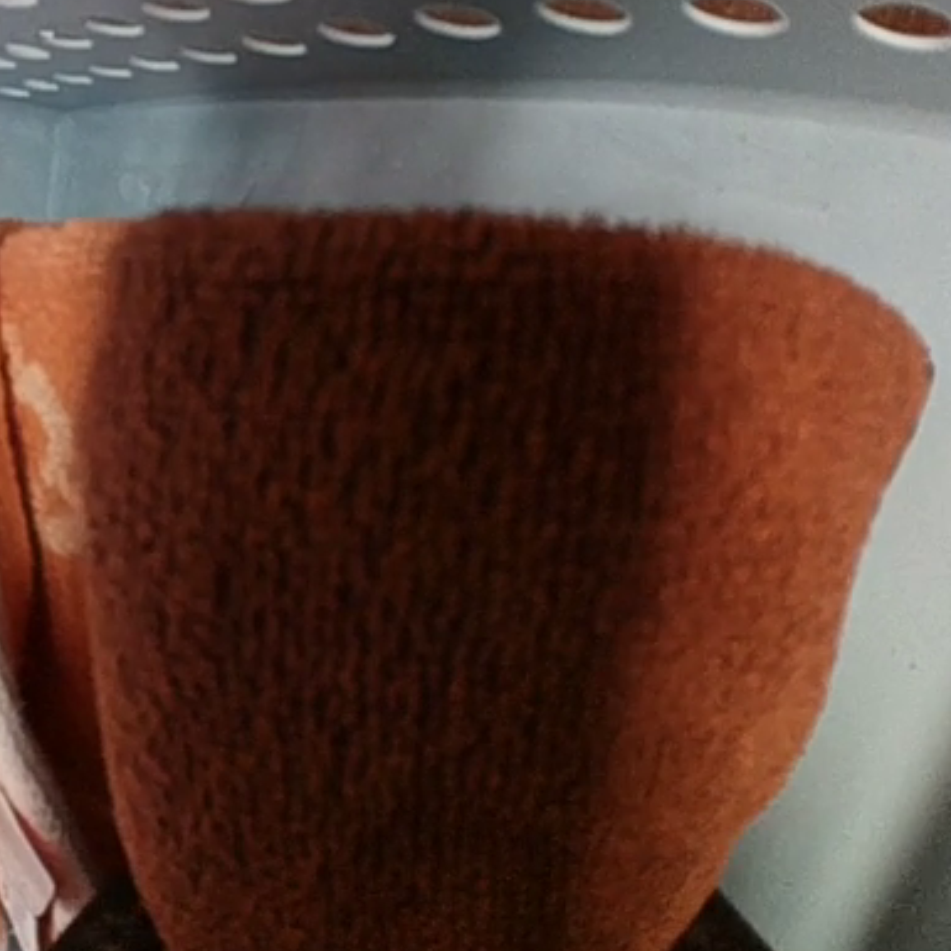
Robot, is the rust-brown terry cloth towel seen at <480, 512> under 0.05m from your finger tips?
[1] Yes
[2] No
2

